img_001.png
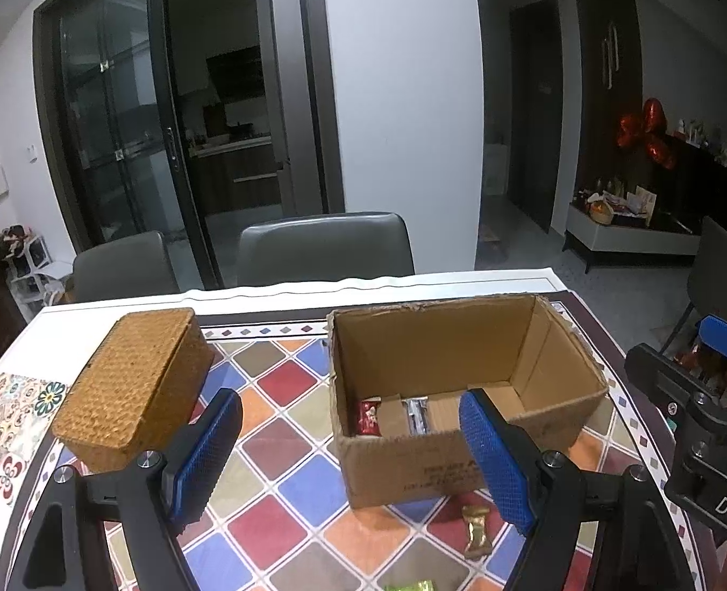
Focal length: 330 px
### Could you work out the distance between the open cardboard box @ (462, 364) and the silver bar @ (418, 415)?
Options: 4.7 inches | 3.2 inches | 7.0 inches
3.2 inches

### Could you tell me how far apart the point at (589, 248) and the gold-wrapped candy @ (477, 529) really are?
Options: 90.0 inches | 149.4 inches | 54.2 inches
90.0 inches

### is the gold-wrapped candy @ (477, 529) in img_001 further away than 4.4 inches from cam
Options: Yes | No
Yes

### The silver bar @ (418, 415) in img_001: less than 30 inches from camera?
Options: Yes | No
Yes

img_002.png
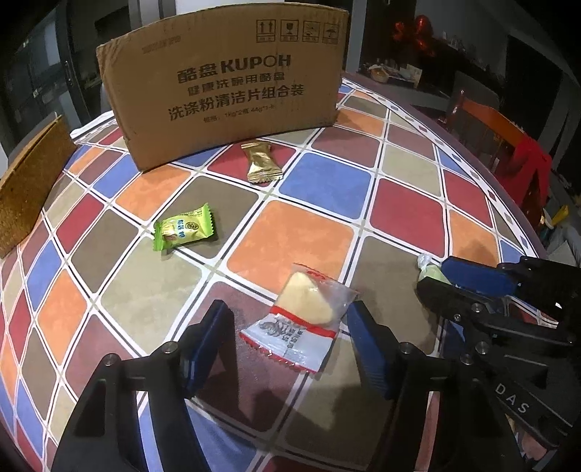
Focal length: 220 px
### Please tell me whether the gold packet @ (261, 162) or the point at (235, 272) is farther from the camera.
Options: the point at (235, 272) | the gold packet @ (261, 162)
the gold packet @ (261, 162)

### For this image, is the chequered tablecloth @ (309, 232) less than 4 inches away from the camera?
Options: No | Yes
No

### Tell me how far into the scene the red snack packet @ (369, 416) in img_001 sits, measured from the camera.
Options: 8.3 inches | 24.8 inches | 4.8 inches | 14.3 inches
14.3 inches

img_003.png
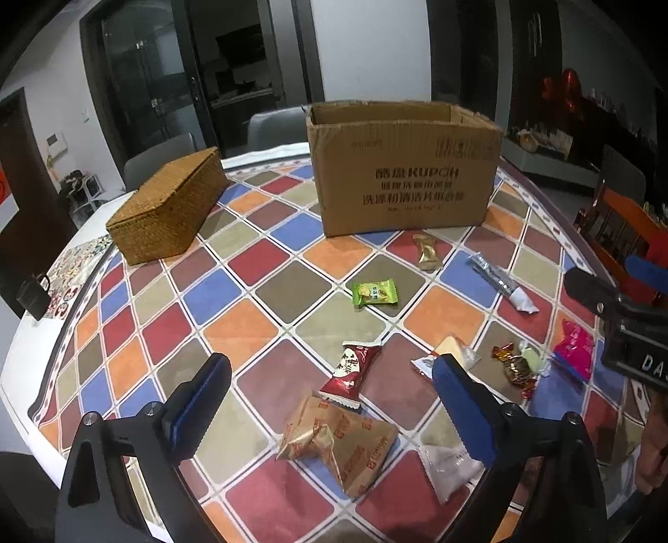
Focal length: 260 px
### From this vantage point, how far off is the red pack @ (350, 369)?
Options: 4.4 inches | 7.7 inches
7.7 inches

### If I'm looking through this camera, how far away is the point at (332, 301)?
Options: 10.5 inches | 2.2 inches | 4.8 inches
10.5 inches

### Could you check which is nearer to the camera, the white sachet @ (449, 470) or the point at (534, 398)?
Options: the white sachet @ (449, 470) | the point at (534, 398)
the white sachet @ (449, 470)

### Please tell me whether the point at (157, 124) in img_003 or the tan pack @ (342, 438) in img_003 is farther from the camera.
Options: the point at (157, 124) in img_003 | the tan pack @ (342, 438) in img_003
the point at (157, 124) in img_003

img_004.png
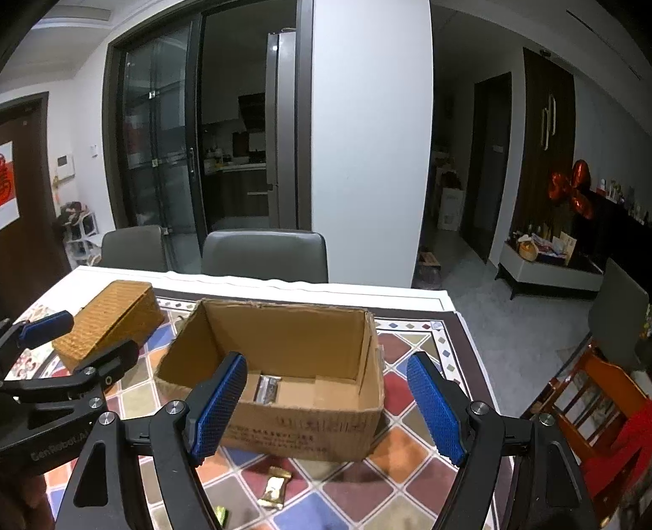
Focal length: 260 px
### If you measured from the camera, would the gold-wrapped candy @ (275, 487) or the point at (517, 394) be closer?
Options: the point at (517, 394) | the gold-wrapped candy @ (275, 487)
the gold-wrapped candy @ (275, 487)

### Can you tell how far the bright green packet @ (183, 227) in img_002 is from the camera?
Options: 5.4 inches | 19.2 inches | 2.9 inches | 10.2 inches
5.4 inches

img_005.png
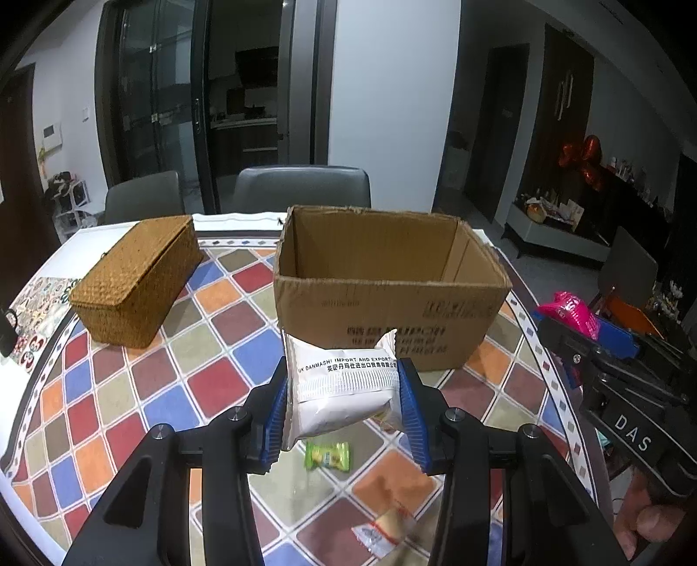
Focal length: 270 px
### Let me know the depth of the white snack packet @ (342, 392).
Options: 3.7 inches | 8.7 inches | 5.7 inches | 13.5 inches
3.7 inches

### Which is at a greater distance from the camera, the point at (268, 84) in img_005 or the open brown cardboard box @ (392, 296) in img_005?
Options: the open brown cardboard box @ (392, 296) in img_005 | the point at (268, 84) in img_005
the point at (268, 84) in img_005

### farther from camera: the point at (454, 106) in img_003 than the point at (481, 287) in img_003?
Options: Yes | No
Yes

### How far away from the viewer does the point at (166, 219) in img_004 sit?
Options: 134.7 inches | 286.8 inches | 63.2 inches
63.2 inches

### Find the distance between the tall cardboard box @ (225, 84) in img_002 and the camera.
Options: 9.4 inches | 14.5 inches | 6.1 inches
6.1 inches

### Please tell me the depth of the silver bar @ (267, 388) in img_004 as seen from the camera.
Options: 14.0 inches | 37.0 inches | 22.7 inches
14.0 inches

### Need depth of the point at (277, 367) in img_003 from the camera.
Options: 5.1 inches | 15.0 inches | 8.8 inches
8.8 inches

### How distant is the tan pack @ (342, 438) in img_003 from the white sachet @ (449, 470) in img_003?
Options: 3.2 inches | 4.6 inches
3.2 inches

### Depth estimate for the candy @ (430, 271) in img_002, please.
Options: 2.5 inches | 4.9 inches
4.9 inches

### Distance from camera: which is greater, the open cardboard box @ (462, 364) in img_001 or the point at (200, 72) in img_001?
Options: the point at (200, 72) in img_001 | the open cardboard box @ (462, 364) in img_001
the point at (200, 72) in img_001

